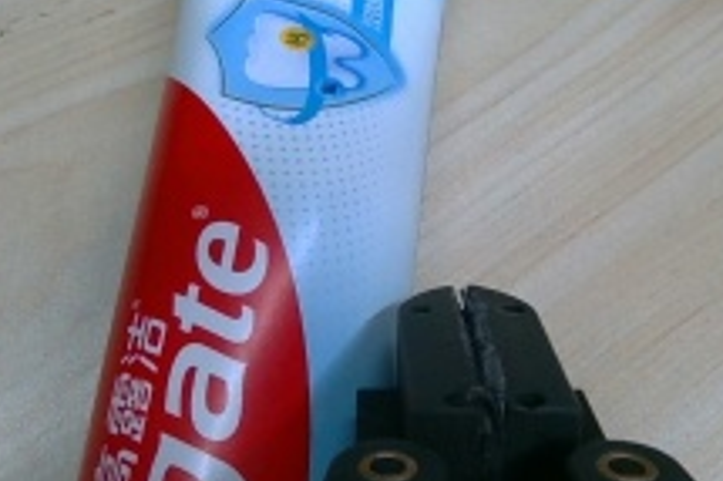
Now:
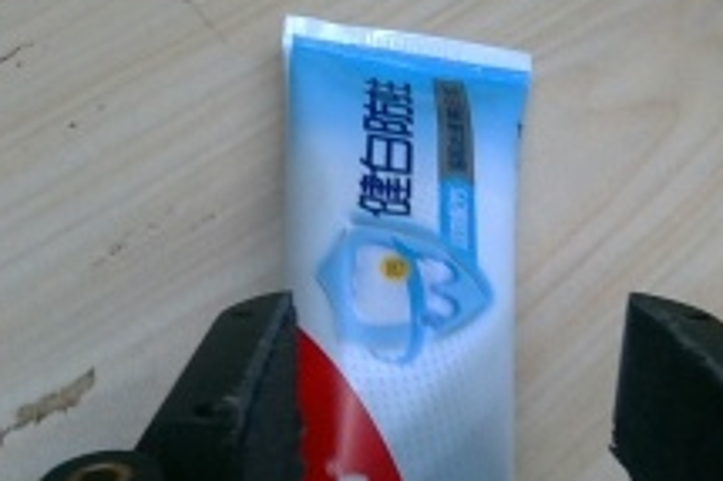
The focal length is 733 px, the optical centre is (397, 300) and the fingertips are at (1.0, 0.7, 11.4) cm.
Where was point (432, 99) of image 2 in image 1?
out of view
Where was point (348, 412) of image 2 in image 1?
[224, 160]
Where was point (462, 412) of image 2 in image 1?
[357, 178]
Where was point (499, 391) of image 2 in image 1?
[401, 168]
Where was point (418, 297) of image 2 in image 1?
[320, 66]
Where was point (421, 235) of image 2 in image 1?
[331, 13]
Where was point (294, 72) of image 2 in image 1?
out of view
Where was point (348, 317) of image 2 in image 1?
[237, 75]
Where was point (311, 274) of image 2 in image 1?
[201, 33]
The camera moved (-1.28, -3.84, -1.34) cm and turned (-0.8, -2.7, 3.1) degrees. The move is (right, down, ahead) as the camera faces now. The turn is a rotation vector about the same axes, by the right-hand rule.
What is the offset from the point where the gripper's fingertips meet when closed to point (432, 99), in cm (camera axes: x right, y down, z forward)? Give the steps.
Same point in image 1: out of view, so can't triangulate
Depth by eye ≈ 15.9 cm
Right of the camera = (x - centre x) * depth / focal length = (432 - 397) * 15.9 / 733 = 0.8 cm
Down from the camera = (y - centre y) * depth / focal length = (99 - 300) * 15.9 / 733 = -4.4 cm
From the fingertips = (right, down, depth) - fingertips = (0.8, -4.4, 15.9) - (1.0, 0.7, 11.4) = (-0.2, -5.1, 4.5) cm
Between the fingers? no
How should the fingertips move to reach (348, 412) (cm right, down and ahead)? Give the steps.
Same point in image 1: (224, 160)
Lens distortion: small
Without the rotation = (224, 160) rotated by (0.8, 2.7, -3.1) degrees = (252, 159)
Shift in y = 159 - 412 = -253 px
Pixels from centre = 159 - 300 = -141 px
Depth = (focal length * move down - pixels from centre * move ahead) / shift = (733 * (-3.84) - (-141) * (-1.34)) / (-253) = (-2814.72 - 188.94) / (-253) = -3003.66 / (-253) = 11.9 cm
Right of the camera = (x - centre x) * depth / focal length = (348 - 397) * 11.9 / 733 = -0.8 cm
Down from the camera = (y - centre y) * depth / focal length = (412 - 300) * 11.9 / 733 = 1.8 cm
From the fingertips = (right, down, depth) - fingertips = (-0.8, 1.8, 11.9) - (1.0, 0.7, 11.4) = (-1.8, 1.1, 0.5) cm
Between the fingers? maybe
